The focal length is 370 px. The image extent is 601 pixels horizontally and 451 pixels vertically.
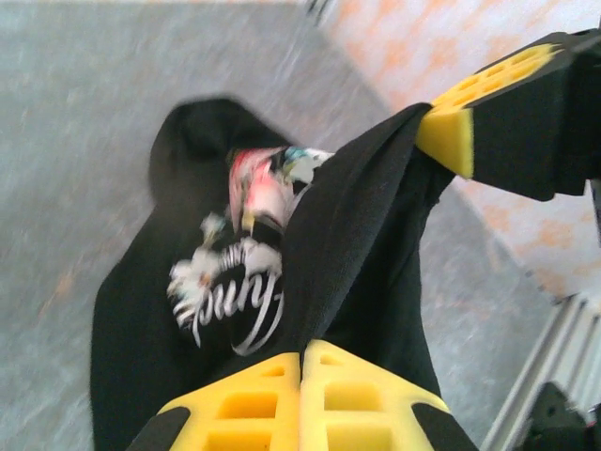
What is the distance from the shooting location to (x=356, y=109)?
60.5 centimetres

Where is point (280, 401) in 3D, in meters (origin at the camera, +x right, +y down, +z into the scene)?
(-0.003, 0.032, 0.067)

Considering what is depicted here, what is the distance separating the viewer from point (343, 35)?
29.74 inches

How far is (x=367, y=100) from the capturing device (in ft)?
2.080

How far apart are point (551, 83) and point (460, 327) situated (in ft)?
1.277

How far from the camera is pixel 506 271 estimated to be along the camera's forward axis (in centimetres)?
56.7

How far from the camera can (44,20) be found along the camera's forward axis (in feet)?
1.380

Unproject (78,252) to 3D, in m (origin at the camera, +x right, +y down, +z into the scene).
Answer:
(-0.186, 0.022, 0.314)

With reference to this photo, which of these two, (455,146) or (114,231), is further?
(114,231)

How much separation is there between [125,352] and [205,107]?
0.276m

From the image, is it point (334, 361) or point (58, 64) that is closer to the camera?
point (334, 361)

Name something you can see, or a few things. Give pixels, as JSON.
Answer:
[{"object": "printed graphic", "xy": [239, 272]}]

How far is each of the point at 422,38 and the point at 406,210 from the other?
57.7cm

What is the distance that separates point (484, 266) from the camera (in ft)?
1.798

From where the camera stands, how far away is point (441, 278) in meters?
0.495

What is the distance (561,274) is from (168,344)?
2.140 feet

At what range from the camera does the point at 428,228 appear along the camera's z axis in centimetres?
53.3
